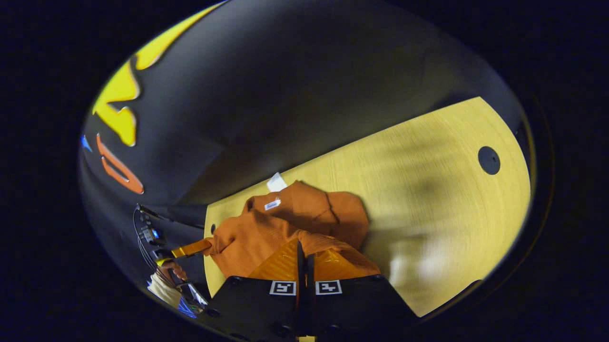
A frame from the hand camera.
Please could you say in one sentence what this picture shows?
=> It shows a robotic gripper's view of a crumpled orange piece of clothing on a light-coloured tabletop.
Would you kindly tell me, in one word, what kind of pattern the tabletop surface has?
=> Woodgrain
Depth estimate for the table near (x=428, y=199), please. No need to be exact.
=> It's about 17 centimetres away.
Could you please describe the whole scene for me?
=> A rumpled orange garment lies on a light wood-look tabletop, seen through a round, wide-angle view with dark edges. A black gripper with orange fingers and two black-and-white square markers reaches in from the bottom, and another orange-tipped device touches the fabric from the left. The area beyond the tabletop is mostly black, with yellow and orange shapes at the upper left.
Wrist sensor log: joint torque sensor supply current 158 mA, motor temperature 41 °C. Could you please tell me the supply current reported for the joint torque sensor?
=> The reported supply current is 158 mA.
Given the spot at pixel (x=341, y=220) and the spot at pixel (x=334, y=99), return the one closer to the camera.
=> the spot at pixel (x=334, y=99)
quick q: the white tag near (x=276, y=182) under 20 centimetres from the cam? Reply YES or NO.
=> NO
